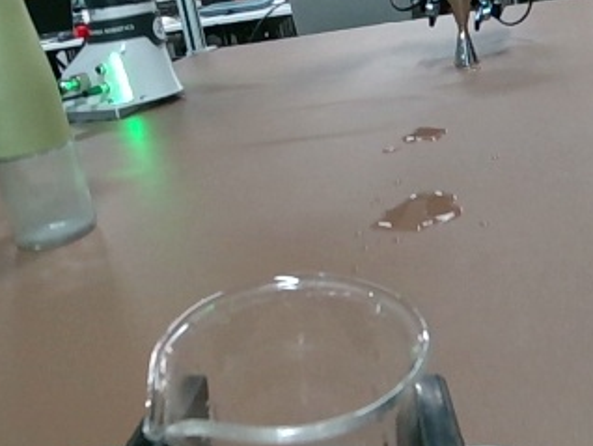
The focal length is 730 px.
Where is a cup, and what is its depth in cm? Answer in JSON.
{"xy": [310, 361], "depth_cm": 16.1}
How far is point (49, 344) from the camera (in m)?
0.46
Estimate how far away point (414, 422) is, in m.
0.14
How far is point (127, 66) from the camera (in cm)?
115.6
